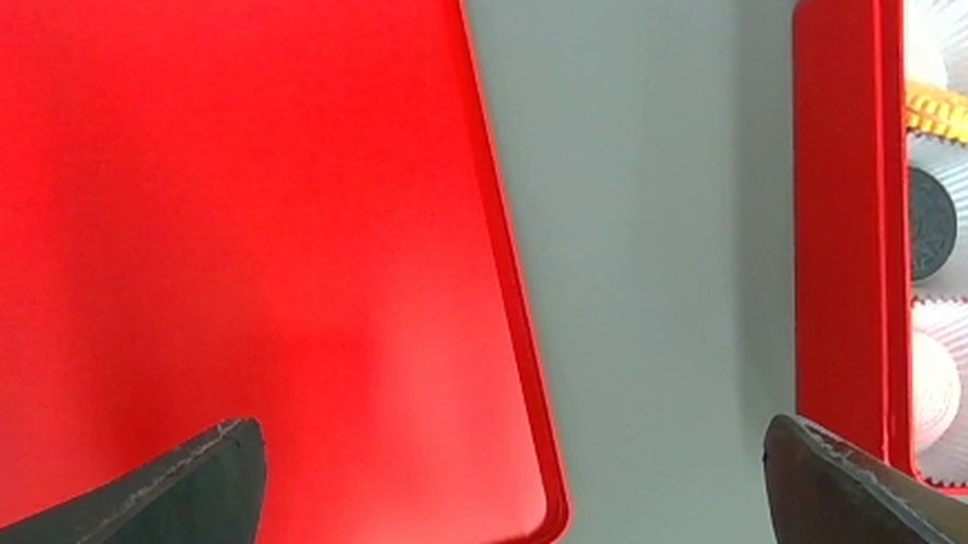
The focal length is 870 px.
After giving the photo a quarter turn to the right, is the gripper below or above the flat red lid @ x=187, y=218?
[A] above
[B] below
B
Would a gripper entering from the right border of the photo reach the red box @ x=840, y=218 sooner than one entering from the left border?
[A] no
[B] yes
B
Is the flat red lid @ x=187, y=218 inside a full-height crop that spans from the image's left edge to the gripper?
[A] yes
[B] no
A
